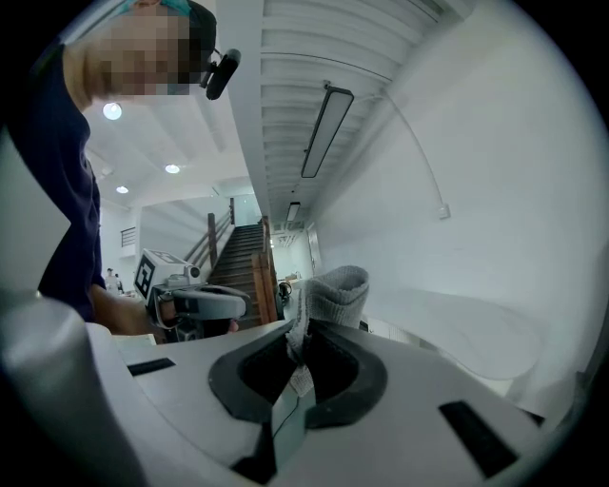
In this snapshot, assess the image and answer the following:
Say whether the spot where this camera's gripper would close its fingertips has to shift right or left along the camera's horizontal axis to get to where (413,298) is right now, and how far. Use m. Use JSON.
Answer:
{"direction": "right", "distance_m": 0.970}

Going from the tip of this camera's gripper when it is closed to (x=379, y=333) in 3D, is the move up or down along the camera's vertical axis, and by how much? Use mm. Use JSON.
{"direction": "down", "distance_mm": 566}

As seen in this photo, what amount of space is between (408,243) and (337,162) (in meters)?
1.69

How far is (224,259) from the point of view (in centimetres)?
347.6

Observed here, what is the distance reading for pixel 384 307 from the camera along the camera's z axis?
4.766ft

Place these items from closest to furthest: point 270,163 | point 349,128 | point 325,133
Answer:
point 325,133, point 349,128, point 270,163

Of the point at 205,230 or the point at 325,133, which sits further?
the point at 205,230

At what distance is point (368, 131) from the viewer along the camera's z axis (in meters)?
1.25

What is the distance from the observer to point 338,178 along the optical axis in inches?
86.26

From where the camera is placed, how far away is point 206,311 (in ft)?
0.50

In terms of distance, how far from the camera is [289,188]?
110.44 inches

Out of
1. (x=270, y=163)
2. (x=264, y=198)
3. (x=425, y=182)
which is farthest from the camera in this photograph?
(x=264, y=198)

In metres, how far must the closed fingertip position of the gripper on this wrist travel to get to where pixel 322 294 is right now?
0.03

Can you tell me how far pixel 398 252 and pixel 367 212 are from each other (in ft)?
2.05

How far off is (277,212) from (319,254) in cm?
168.1

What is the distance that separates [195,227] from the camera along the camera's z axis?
259.6cm

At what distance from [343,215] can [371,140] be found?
3.838 ft

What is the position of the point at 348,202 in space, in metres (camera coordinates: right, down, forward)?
(0.655, -0.640, 2.013)

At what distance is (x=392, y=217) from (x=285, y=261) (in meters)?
4.24

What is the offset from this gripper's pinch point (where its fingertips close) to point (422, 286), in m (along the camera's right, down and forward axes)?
(0.969, 0.282, 0.837)

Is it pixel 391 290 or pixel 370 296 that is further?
pixel 370 296

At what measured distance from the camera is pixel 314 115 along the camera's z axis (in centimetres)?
121.1

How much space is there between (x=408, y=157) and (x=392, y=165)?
19.4 cm

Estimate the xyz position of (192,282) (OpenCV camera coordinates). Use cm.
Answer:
(-17.8, 5.8, 19.1)

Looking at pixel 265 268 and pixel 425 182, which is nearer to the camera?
pixel 425 182

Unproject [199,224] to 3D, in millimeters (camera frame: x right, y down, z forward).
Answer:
(-2340, -480, 2767)

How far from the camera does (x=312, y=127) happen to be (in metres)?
1.38
